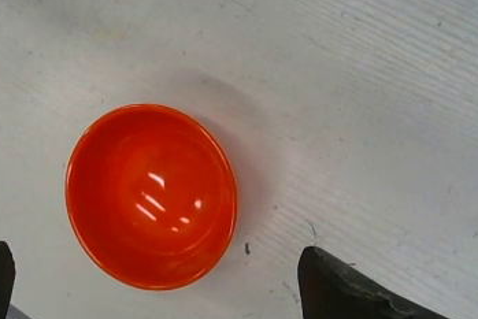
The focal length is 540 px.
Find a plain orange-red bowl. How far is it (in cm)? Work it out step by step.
Pixel: (151, 190)
Opposite edges: (152, 104), (152, 289)
Apparent size = 289 - 104 = 185 px
True size ≈ 10.9 cm
Distance from the camera = focal length * true size / apparent size = 540 * 10.9 / 185 = 31.8 cm
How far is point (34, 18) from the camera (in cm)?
39.1
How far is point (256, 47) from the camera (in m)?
0.33
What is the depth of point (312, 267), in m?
0.14
